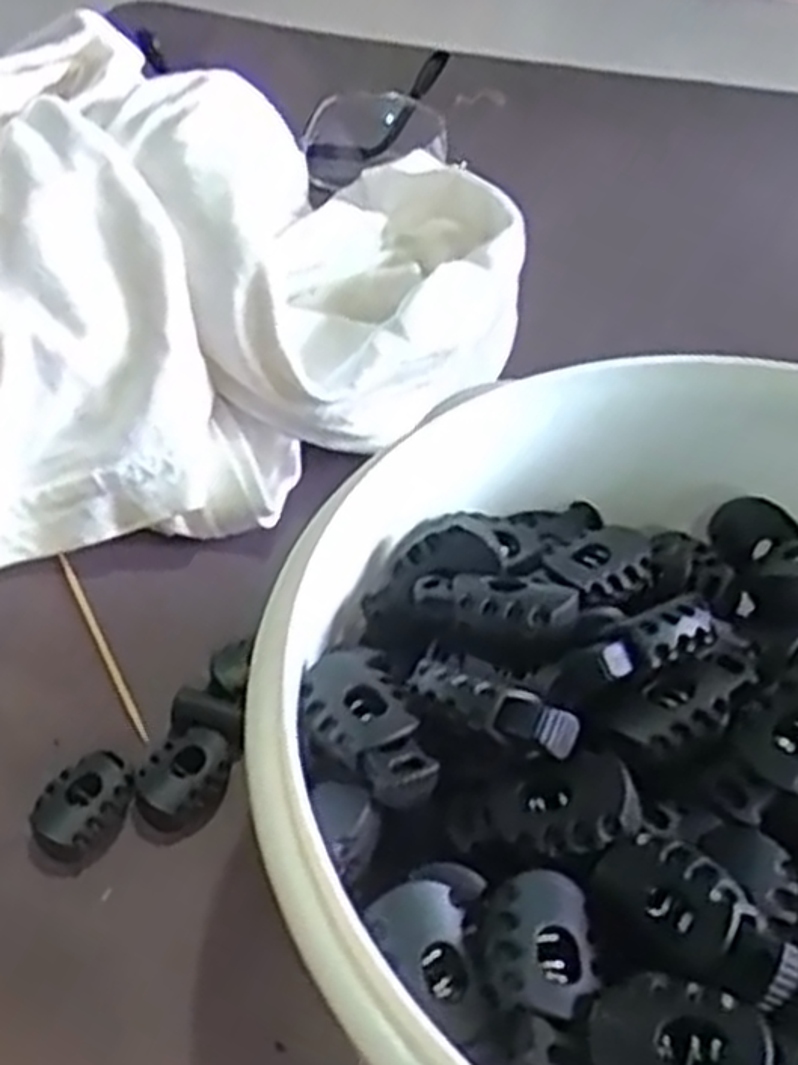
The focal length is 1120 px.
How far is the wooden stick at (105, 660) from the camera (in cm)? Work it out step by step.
Endpoints: (60, 554), (146, 742)
Real size ≈ 5.0 cm
Size in pixels = sqrt((146 - 60)^2 + (742 - 554)^2) = 207 px
Distance from the camera = focal length * real size / size in pixels = 1120 * 5.0 / 207 = 27.1 cm
